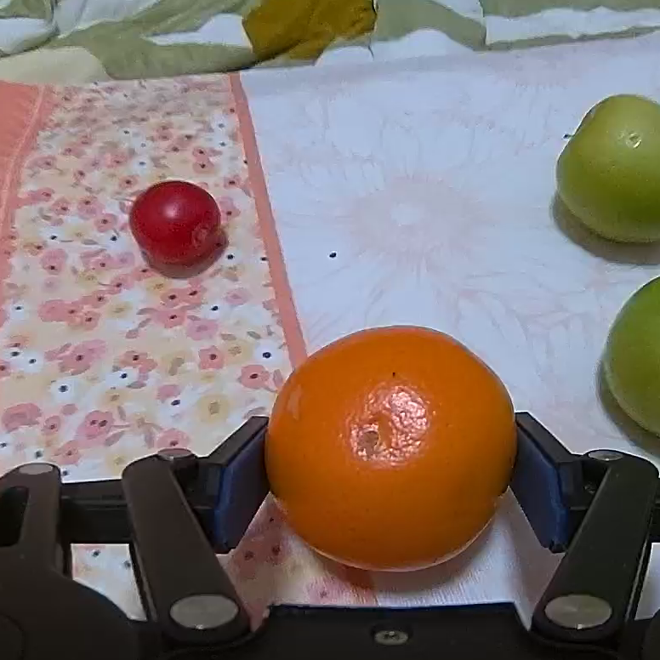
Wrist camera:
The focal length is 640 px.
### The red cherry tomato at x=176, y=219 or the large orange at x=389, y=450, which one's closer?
the large orange

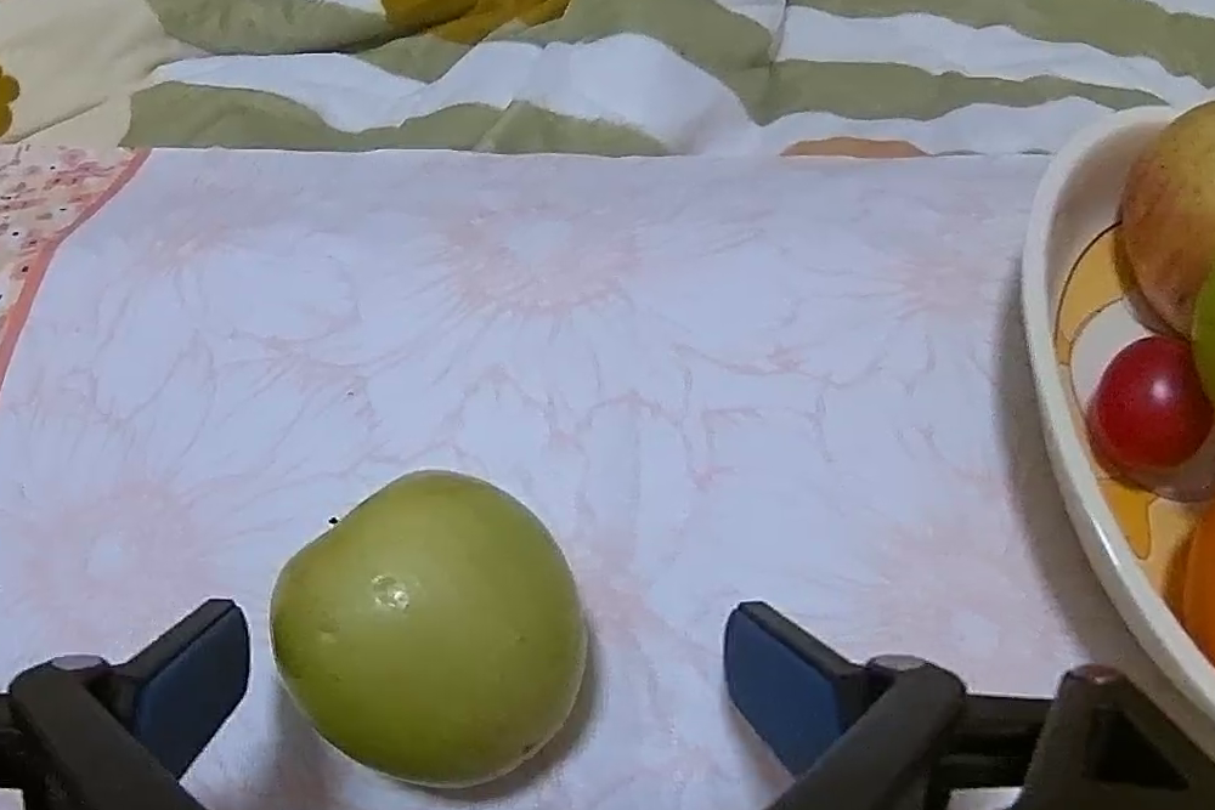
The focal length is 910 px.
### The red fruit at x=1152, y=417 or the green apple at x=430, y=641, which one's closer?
the green apple

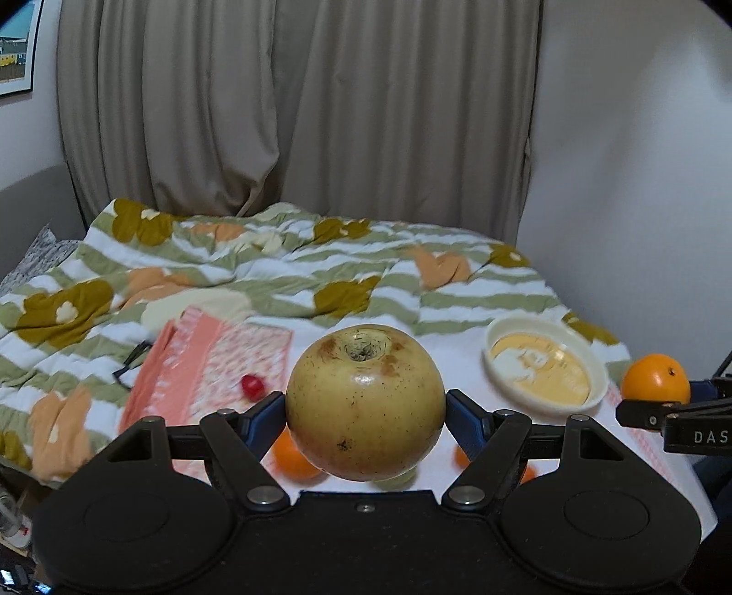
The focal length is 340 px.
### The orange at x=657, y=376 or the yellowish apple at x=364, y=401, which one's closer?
the yellowish apple

